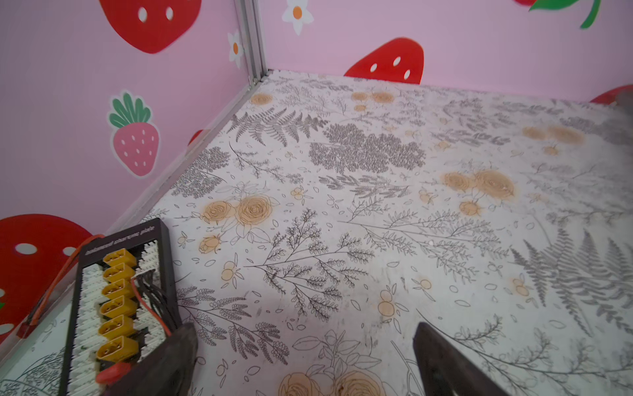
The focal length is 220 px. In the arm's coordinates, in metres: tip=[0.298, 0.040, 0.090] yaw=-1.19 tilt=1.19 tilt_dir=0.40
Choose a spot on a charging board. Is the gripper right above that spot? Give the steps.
Charging board: pixel (116, 298)
Spot straight below the gripper: (311, 369)
Offset right in the picture ≈ -0.150 m
Offset up in the picture ≈ 0.042 m
Picture right, in the arm's axes = (cos(yaw), sin(yaw)) = (cos(-1.19), sin(-1.19)) = (0.372, -0.928)
Picture up, in the arm's axes = (-sin(yaw), cos(yaw)) = (0.928, 0.372)
Move = offset right * picture right + offset up * picture up = -0.150 * (0.372, -0.928) + 0.042 * (0.928, 0.372) = (-0.017, 0.155) m
Goal = tip + move = (0.298, 0.040) + (-0.017, 0.155) = (0.281, 0.195) m
Distance to move = sqrt((-0.017)^2 + 0.155^2) = 0.156 m
Lined up (within 0.02 m)? 0.156 >= 0.02, so no
